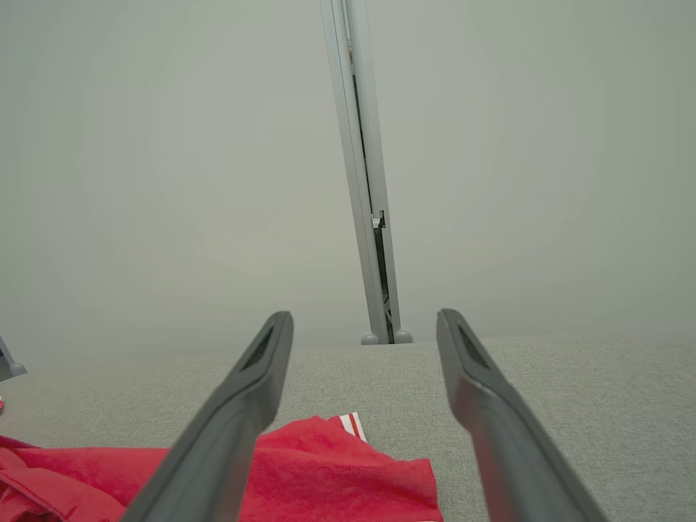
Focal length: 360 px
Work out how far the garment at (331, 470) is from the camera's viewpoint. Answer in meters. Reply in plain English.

Seen from the camera, the garment at (331, 470) lies at a depth of 0.222 meters.

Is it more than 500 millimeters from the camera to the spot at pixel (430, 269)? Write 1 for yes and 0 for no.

1

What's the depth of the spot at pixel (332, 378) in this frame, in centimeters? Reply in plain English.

From the viewpoint of this photo, the spot at pixel (332, 378) is 39.5 centimeters away.

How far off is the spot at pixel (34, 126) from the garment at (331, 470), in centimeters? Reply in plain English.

The spot at pixel (34, 126) lies at a distance from the garment at (331, 470) of about 87.8 centimeters.

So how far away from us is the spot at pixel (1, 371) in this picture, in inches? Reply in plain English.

The spot at pixel (1, 371) lies at roughly 53.9 inches from the camera.

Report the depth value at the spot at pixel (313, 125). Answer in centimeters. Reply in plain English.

The spot at pixel (313, 125) is at a depth of 64.4 centimeters.

